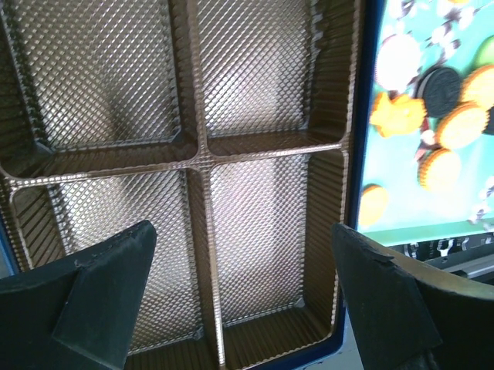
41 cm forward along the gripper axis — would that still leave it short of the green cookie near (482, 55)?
No.
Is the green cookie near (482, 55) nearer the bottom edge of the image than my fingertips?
No.
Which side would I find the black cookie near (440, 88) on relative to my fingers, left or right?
right
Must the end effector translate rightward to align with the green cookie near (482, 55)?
Yes.
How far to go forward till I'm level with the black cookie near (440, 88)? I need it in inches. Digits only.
7
